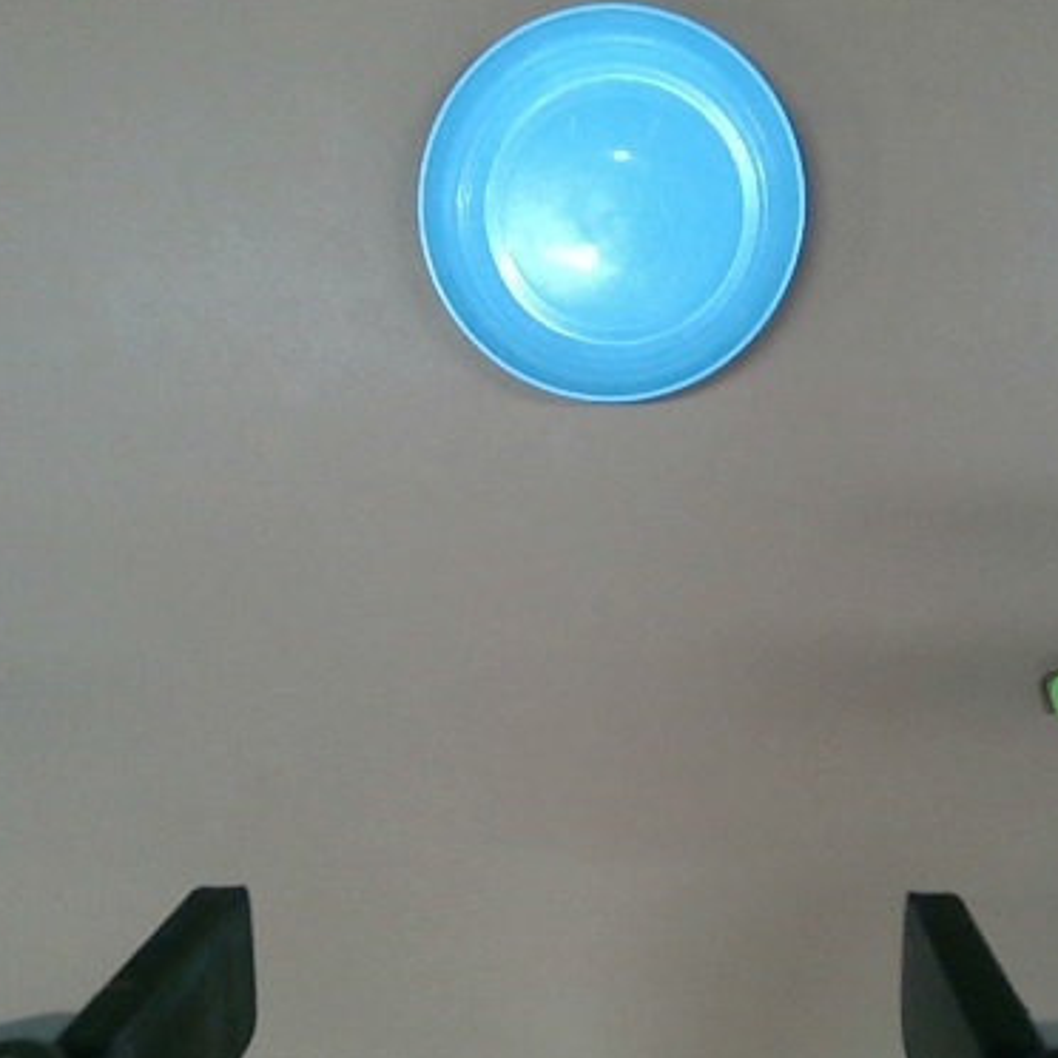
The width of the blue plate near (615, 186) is 0.198 meters.
